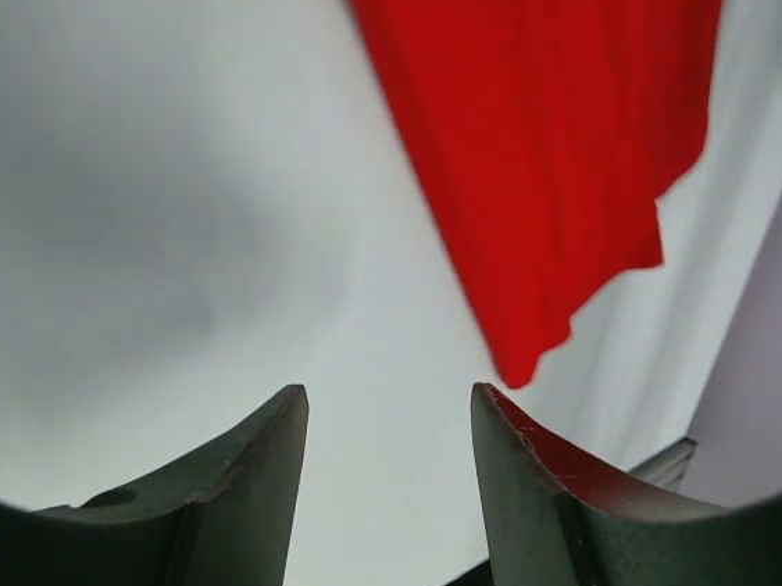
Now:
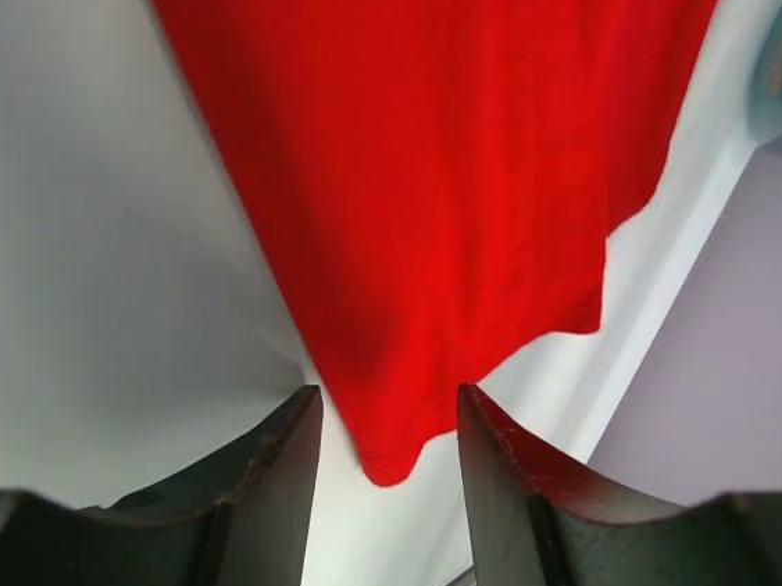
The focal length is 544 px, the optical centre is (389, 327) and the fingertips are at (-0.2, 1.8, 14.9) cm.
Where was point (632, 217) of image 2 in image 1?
[681, 177]
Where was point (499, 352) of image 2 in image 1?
[588, 287]
